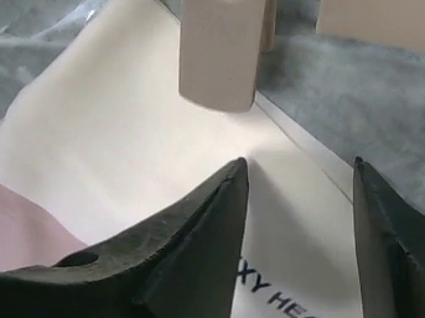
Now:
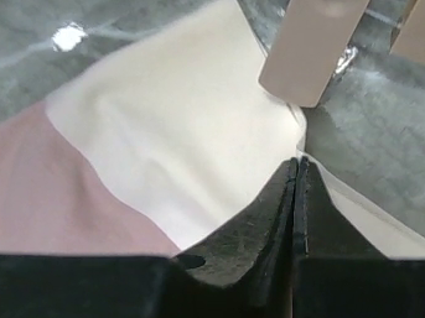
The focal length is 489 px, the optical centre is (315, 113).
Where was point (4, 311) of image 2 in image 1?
on the gripper
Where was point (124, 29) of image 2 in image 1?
[18, 34]
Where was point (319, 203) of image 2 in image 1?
on the gripper
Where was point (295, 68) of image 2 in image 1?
moved
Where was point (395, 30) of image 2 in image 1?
moved
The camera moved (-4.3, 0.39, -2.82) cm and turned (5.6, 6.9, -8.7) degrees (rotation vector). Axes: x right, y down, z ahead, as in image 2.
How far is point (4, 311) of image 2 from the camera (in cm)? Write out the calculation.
Match in image 1: it moves with the camera, so can't triangulate
Depth by eye ≈ 3.2 cm
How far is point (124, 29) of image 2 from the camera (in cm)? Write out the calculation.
Match in image 1: (18, 34)
Lens distortion: small
Corrected for the turn = (18, 34) rotated by (-5.6, -6.9, 8.7) degrees = (-50, 26)
Shift in x = -50 - 124 = -174 px
Pixels from centre = -50 - 315 = -365 px
Depth = (focal length · move right - pixels from centre · move ahead) / shift = (489 · (-4.3) - (-365) · (-2.82)) / (-174) = (-2102.7 - 1029.3) / (-174) = -3132 / (-174) = 18.0 cm
